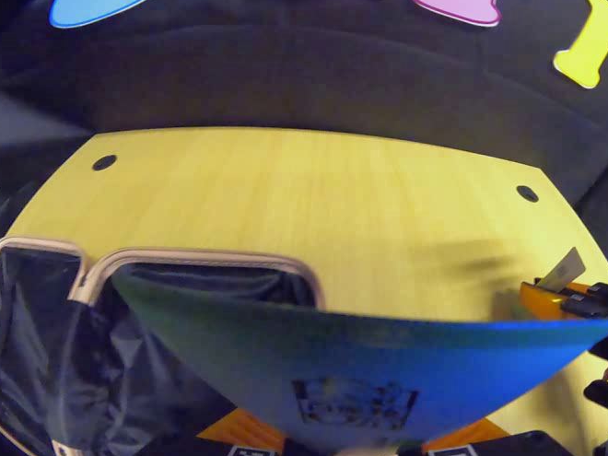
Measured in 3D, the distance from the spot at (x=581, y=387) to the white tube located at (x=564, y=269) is 8.0 inches.
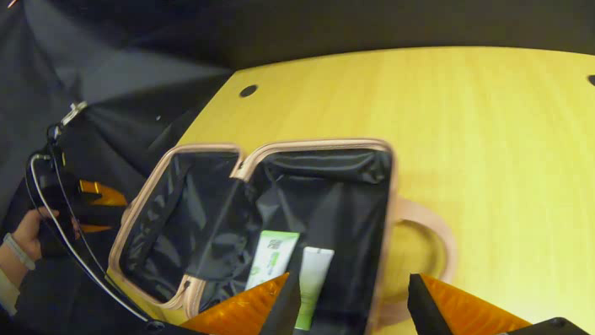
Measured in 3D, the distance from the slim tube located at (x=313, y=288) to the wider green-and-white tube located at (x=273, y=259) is 2.6 inches.
